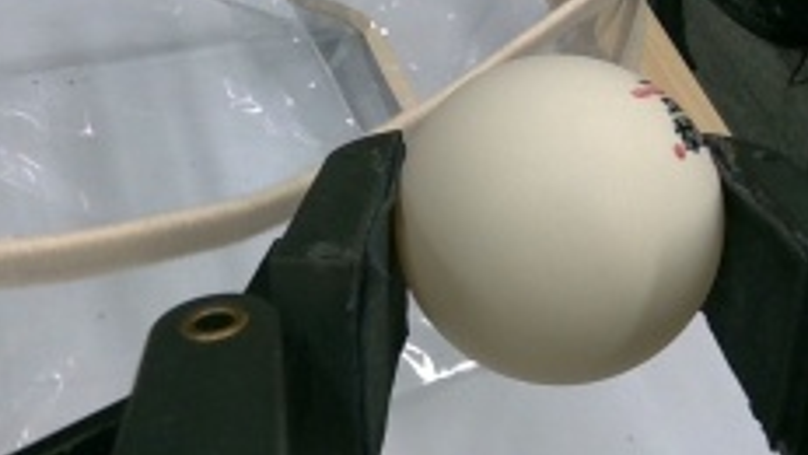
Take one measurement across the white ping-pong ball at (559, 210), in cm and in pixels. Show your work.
Real span: about 3.8 cm
Edge pixels: (559, 57), (559, 383)
Span in the image = 383 - 57 = 326 px
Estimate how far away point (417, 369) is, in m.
0.340
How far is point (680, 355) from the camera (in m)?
0.383
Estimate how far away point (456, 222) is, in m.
0.083
